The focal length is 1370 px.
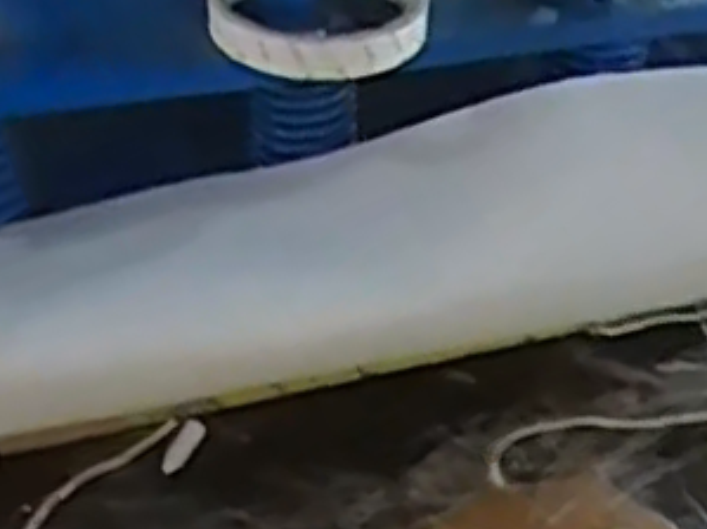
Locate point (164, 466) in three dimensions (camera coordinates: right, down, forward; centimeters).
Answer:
(-9.4, 10.2, 68.5)

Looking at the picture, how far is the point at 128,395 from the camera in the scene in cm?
54.6

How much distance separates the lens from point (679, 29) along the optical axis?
24.05 inches

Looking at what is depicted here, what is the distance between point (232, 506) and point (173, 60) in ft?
0.72

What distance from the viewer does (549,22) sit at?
0.58 m

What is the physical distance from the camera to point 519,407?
2.360 ft

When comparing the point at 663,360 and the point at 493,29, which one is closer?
the point at 493,29

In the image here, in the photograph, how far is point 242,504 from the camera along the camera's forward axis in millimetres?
663

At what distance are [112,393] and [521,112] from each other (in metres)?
0.20

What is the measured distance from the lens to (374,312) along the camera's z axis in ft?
1.81

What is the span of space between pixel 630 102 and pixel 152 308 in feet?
0.70

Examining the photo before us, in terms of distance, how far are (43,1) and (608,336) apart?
14.24 inches

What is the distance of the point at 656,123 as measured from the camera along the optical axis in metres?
0.57

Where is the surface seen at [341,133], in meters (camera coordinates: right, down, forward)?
(-0.005, -0.055, 0.588)

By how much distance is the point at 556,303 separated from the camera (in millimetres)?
572

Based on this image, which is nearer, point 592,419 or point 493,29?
point 493,29

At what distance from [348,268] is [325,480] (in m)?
0.16

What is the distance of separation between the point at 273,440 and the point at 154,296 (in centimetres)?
18.6

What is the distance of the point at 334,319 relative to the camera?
55.0cm

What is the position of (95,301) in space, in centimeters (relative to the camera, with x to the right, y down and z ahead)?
(-9.8, 1.5, 52.9)

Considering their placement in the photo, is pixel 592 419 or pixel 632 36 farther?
pixel 592 419
